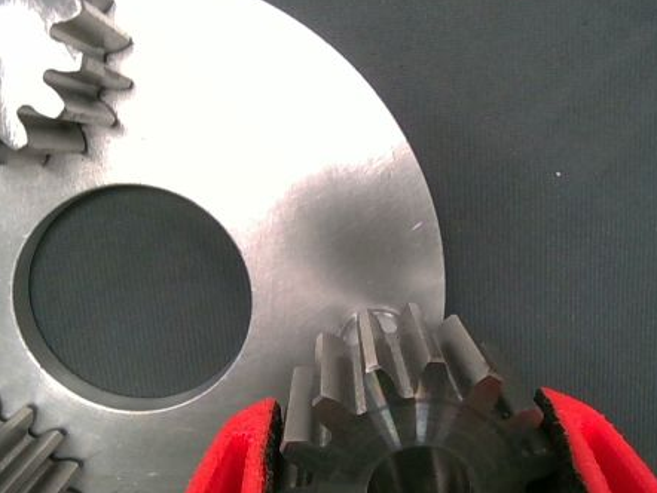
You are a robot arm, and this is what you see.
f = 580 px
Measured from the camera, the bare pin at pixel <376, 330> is 10 centimetres away.
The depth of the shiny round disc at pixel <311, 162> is 13 centimetres.
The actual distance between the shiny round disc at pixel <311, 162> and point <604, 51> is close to 7 centimetres.
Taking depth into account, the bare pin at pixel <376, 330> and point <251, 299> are 4 centimetres apart.
